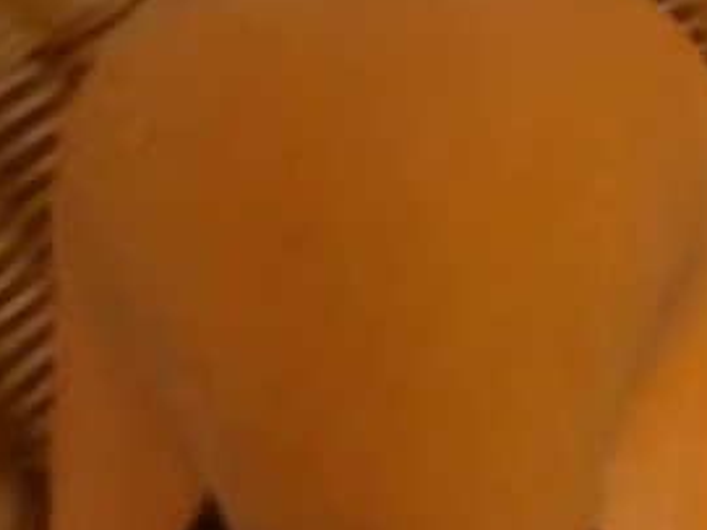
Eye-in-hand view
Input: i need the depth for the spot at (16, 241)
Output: 0.278 metres.
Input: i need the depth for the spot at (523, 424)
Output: 0.095 metres.
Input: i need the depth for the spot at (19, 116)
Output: 0.275 metres.
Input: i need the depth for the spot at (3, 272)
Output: 0.279 metres.
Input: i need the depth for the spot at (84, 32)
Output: 0.276 metres.
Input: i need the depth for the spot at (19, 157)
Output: 0.277 metres.
